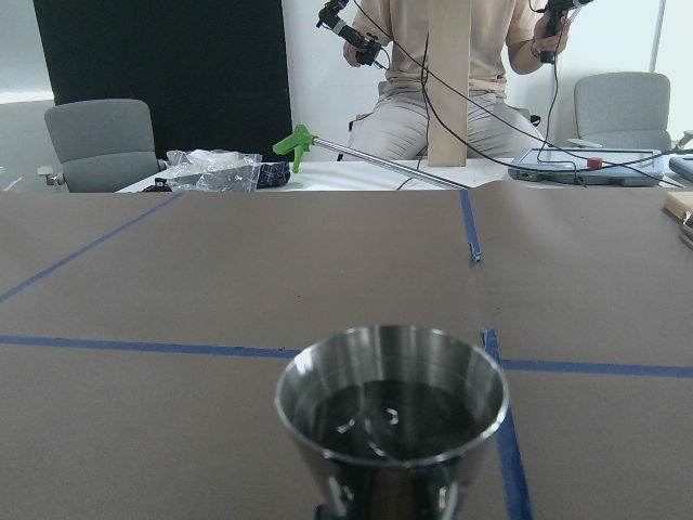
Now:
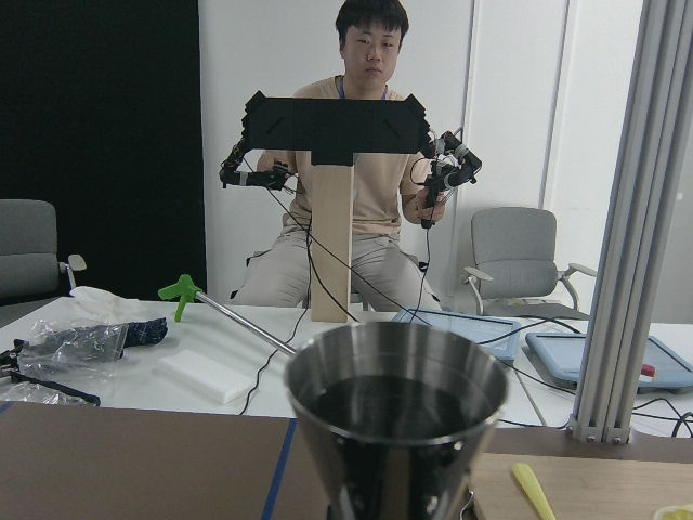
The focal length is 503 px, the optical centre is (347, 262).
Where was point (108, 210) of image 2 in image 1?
[198, 106]
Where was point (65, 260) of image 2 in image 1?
[163, 156]
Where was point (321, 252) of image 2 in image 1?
[440, 88]
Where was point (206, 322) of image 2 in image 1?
[323, 172]
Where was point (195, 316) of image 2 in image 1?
[311, 169]
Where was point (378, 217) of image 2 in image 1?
[483, 73]
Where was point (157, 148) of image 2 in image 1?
[240, 37]
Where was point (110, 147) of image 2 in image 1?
[195, 40]
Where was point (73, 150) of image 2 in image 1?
[159, 45]
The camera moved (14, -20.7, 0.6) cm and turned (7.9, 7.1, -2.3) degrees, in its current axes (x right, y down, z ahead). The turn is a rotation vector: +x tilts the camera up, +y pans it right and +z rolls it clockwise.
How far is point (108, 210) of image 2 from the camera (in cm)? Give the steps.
Same point in image 1: (198, 106)
Lens distortion: small
Corrected for the turn = (198, 106) rotated by (-7.9, -7.1, 2.3) degrees = (139, 167)
Shift in y = 167 - 210 = -43 px
Pixels from centre = 167 - 262 = -95 px
Depth = (focal length * move down - pixels from centre * move ahead) / shift = (503 * (-20.7) - (-95) * 0.6) / (-43) = (-10412.1 - (-57)) / (-43) = -10355.1 / (-43) = 240.8 cm
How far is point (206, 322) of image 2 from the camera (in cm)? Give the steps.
Same point in image 1: (323, 172)
Lens distortion: small
Corrected for the turn = (323, 172) rotated by (-7.9, -7.1, 2.3) degrees = (263, 240)
Shift in y = 240 - 322 = -82 px
Pixels from centre = 240 - 262 = -22 px
Depth = (focal length * move down - pixels from centre * move ahead) / shift = (503 * (-20.7) - (-22) * 0.6) / (-82) = (-10412.1 - (-13.2)) / (-82) = -10398.9 / (-82) = 126.8 cm
